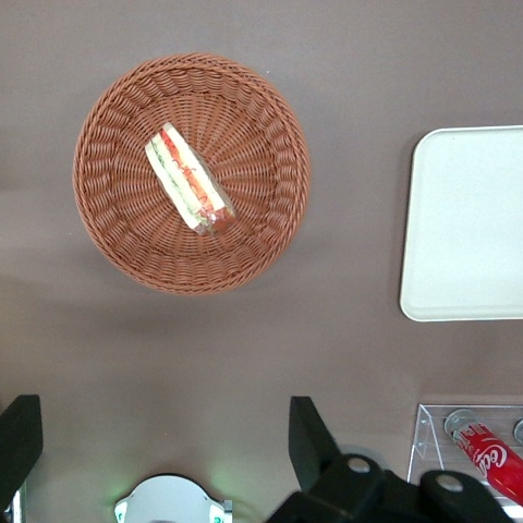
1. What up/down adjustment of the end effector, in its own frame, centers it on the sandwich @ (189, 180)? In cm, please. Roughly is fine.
Up by 10 centimetres
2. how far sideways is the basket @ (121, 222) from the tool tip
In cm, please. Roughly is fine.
Left by 9 centimetres
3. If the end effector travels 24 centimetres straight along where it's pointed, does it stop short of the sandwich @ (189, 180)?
Yes
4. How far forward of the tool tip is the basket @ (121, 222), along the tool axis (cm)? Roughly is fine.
43 centimetres
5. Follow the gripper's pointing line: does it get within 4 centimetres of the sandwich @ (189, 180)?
No
